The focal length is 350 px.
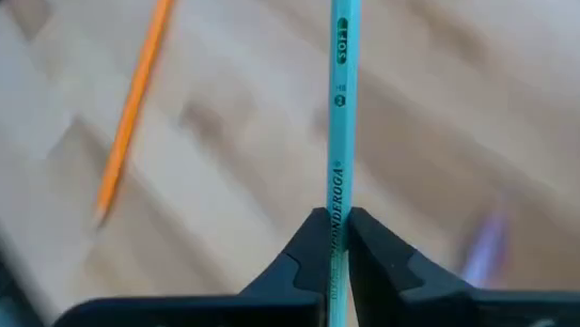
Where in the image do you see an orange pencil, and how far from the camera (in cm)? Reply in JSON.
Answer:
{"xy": [136, 89], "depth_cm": 21.2}

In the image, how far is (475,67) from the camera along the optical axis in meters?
0.161

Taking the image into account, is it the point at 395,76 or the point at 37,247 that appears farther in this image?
the point at 37,247

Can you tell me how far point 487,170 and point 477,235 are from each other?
0.030m

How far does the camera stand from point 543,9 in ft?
0.510

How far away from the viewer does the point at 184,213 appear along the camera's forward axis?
19.3cm

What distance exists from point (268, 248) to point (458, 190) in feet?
0.316

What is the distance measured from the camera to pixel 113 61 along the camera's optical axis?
221mm

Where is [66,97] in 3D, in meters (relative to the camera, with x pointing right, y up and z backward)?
(-0.142, 0.042, -0.227)

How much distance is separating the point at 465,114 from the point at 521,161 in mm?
32

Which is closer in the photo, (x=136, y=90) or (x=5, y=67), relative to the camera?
(x=136, y=90)

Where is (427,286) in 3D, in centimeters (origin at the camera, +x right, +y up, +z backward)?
(2.4, -2.2, -6.0)

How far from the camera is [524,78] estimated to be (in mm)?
154

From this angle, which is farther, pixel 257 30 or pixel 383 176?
pixel 257 30

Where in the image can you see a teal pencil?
(341, 110)

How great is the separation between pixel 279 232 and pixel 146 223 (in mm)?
78

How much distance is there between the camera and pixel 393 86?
0.559 ft

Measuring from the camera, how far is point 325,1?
18.6 centimetres

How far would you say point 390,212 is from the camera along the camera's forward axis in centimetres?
16.3
